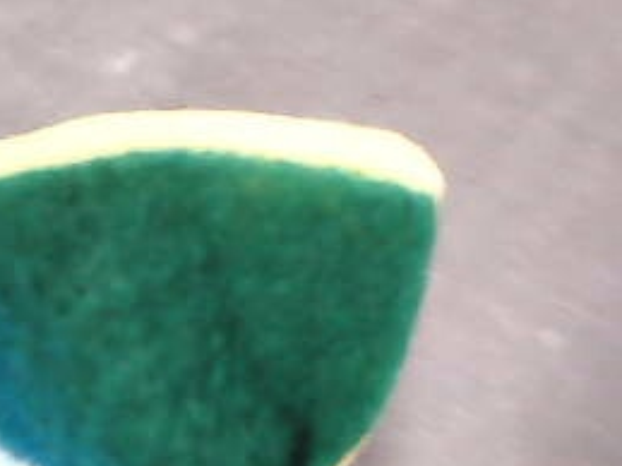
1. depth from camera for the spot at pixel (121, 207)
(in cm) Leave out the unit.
11.7
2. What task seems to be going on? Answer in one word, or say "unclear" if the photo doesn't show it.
unclear
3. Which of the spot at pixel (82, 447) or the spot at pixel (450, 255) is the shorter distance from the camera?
spot at pixel (82, 447)
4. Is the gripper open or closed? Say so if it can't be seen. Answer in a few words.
can't tell, no gripper clearly visible
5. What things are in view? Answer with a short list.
a sponge-like pad, a greyish surface
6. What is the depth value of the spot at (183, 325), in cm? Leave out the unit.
11.5
